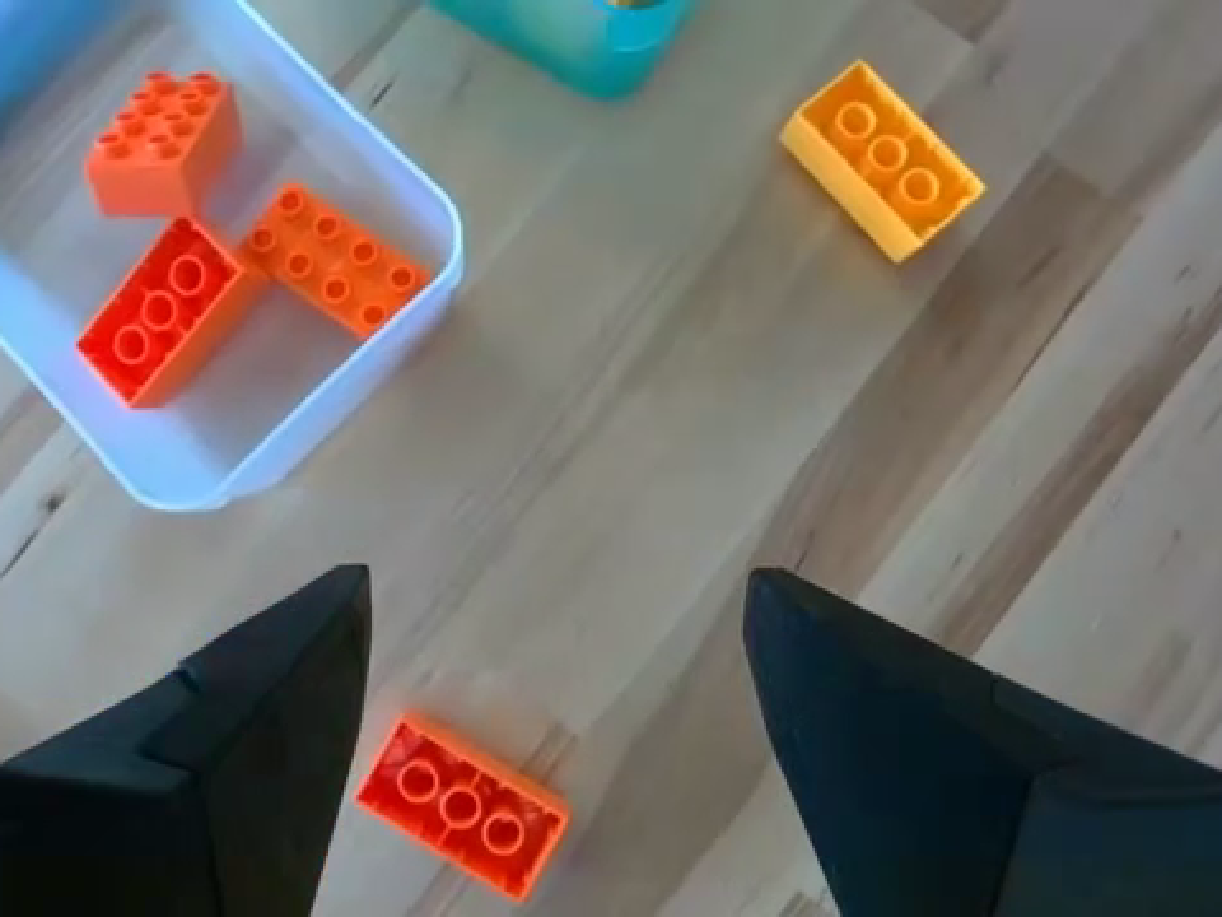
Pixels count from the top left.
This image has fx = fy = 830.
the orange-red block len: 2.6in
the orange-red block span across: 1.4in
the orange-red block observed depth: 10.6in
